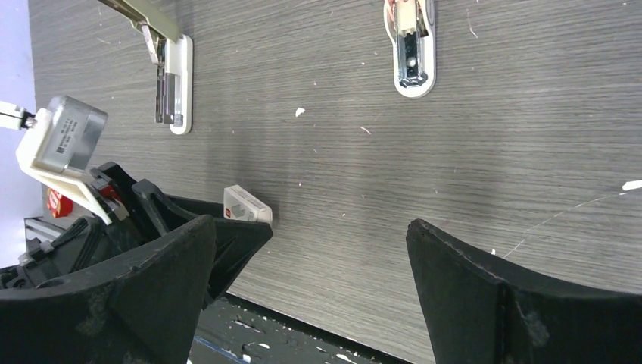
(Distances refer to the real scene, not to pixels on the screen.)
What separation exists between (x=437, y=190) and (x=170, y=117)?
0.907 feet

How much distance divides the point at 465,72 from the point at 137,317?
220 millimetres

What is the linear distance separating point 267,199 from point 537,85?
0.742 feet

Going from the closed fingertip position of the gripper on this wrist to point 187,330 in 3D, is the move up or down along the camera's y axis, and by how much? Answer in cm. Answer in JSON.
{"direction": "down", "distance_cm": 3.4}

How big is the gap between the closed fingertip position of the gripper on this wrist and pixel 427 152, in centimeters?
12.1

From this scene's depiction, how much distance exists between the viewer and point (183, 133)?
0.36m

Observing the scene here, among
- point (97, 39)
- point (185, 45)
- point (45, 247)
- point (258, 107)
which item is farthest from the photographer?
point (97, 39)

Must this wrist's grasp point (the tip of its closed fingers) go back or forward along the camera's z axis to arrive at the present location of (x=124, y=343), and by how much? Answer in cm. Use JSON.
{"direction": "back", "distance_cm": 7.1}

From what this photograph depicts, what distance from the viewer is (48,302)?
0.06m

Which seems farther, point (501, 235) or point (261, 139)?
point (261, 139)

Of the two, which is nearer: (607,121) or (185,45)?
(607,121)

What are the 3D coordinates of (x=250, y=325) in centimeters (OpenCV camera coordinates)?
(-6.9, 14.5, 34.0)

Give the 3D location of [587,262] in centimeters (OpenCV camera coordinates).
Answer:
(15.6, 4.4, 18.6)

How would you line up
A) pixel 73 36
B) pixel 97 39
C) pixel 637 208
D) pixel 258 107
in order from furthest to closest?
pixel 73 36 → pixel 97 39 → pixel 258 107 → pixel 637 208

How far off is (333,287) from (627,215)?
0.20 meters

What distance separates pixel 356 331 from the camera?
27.2 centimetres

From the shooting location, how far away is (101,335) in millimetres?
71

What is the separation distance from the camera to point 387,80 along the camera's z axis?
24.0 centimetres

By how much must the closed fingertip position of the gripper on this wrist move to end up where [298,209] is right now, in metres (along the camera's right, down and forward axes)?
(-0.013, 0.003, 0.144)

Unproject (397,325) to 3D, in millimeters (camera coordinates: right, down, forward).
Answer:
(62, 108, 252)

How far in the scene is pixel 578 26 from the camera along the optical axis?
0.18m

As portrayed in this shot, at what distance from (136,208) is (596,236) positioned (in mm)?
285

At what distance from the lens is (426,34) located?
214 millimetres

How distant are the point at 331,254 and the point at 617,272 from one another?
0.18 m

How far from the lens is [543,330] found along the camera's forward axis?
6.1 centimetres

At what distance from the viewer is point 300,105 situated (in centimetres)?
28.2

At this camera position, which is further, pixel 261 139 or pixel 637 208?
pixel 261 139
